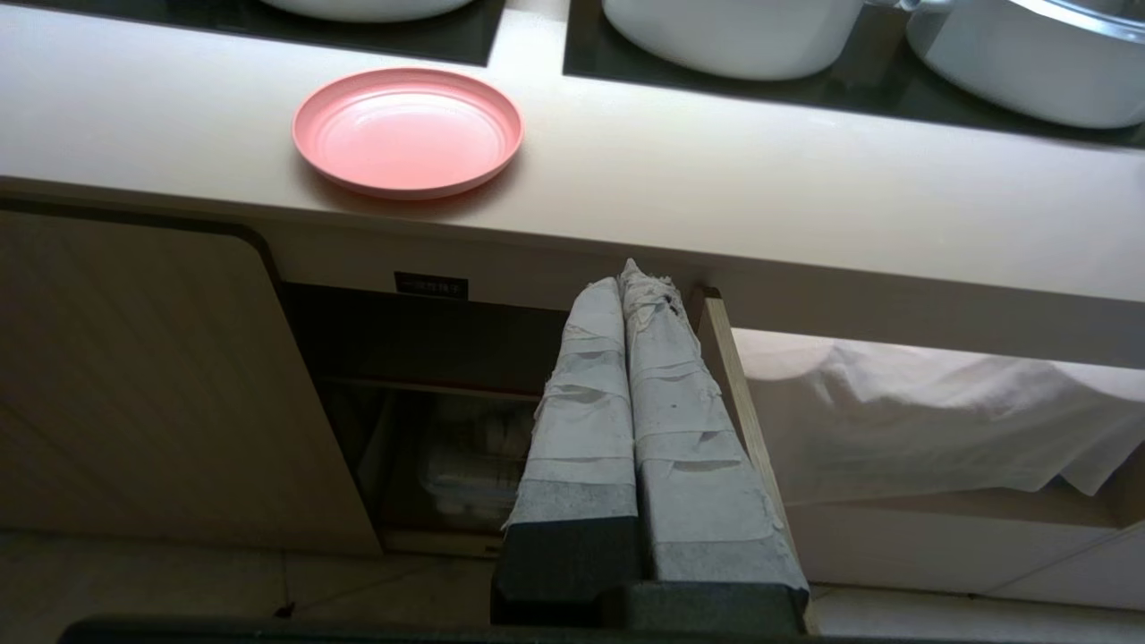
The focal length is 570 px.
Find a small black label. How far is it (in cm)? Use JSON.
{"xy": [431, 285], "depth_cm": 52.4}
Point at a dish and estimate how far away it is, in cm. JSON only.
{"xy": [408, 131], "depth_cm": 51.9}
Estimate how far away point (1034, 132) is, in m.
0.668
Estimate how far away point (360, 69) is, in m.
0.579
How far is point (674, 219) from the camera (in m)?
0.489
